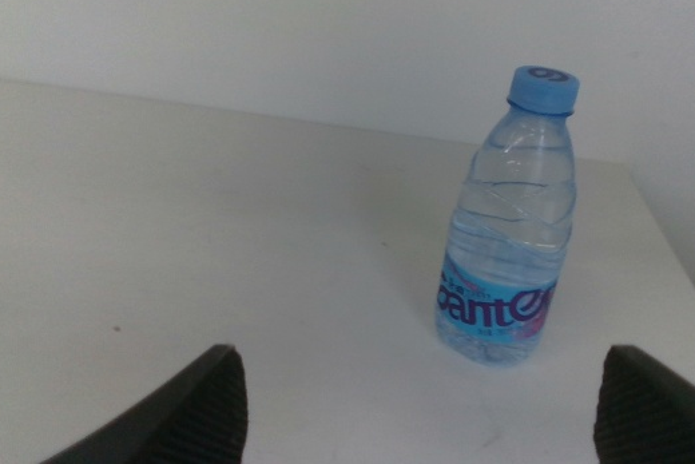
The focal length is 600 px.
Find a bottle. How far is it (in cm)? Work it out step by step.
Position in the image: (511, 218)
Opposite edges: (458, 201), (571, 229)
Size in the image = √((571 − 458)² + (229 − 201)²) = 116 px
Physical size ≈ 5.9 cm
Distance = focal length × physical size ÷ size in the image = 600 × 5.9 ÷ 116 = 30.5 cm
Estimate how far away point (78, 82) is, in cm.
63.0
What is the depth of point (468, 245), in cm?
31.5
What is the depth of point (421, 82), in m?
0.604
